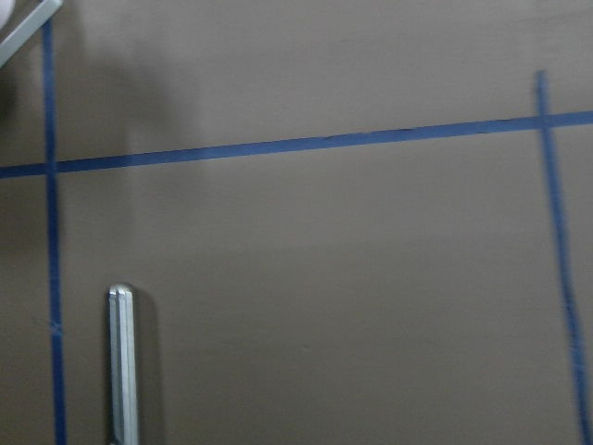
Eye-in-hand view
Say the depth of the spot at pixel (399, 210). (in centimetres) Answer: 32.8 cm.
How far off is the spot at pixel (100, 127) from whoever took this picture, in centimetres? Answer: 36.0 cm.
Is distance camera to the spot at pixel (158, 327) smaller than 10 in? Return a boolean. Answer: False
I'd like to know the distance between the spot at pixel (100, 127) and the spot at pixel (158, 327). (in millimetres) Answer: 173 mm.
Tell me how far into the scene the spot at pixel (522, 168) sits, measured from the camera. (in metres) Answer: 0.320 m.
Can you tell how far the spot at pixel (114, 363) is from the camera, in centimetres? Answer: 32.8 cm.
